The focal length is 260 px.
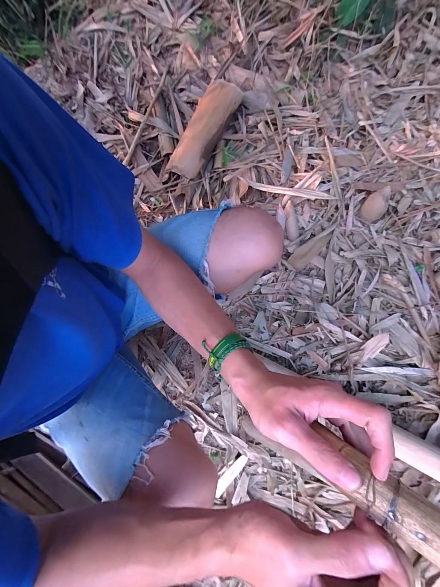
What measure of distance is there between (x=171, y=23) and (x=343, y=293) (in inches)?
50.93

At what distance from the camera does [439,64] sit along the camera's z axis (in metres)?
1.007

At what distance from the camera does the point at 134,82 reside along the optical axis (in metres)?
1.014

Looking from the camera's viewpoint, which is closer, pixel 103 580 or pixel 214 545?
pixel 214 545

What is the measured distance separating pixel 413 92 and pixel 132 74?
1078mm

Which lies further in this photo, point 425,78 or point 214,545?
point 425,78

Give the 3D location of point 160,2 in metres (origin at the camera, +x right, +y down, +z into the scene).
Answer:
(-0.253, -1.227, 1.077)

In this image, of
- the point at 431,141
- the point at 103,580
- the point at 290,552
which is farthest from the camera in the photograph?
the point at 431,141

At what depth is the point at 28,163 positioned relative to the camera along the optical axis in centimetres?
17.9

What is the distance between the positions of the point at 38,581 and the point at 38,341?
22.6cm

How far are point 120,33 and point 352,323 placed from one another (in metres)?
1.440

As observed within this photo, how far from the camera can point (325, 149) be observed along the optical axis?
0.847 meters

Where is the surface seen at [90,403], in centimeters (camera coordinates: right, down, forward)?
(-20.9, 17.8, 41.4)

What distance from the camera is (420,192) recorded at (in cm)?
84.0

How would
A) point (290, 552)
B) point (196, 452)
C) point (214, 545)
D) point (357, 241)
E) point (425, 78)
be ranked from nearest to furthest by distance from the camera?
point (290, 552) → point (214, 545) → point (196, 452) → point (357, 241) → point (425, 78)

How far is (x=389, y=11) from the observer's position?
1.006 metres

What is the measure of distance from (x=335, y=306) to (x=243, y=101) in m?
0.858

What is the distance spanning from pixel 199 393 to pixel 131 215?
520 millimetres

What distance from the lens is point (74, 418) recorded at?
1.322 feet

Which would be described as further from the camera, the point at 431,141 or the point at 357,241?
the point at 431,141

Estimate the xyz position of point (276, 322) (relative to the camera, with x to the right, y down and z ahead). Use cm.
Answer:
(16.2, 8.3, 72.5)

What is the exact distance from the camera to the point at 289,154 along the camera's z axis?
88.4 cm

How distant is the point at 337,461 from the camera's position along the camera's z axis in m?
0.198
